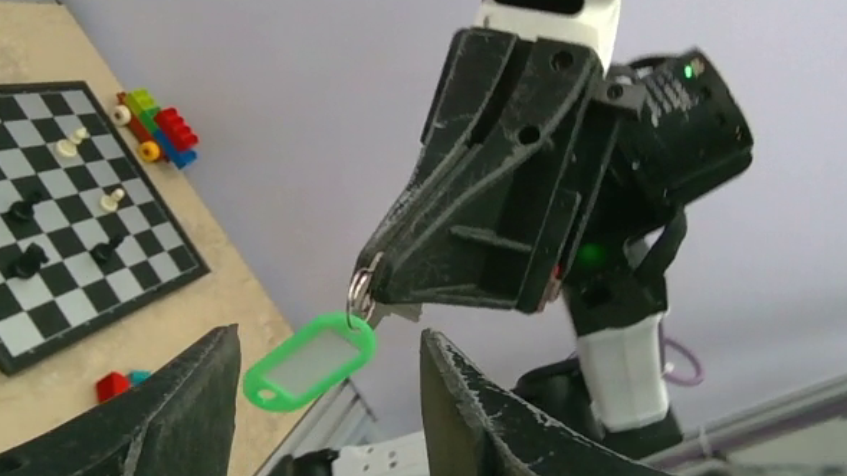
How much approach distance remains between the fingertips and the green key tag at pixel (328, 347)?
0.015 m.
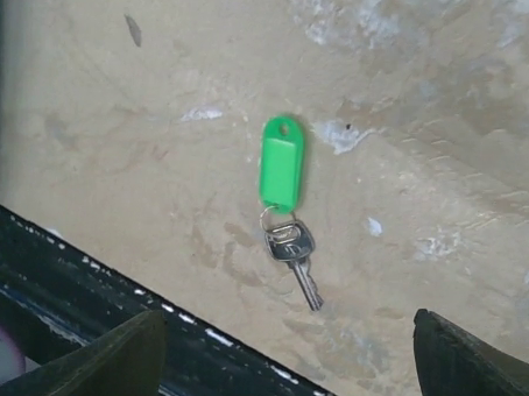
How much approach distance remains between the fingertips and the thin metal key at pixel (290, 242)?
0.106 m.
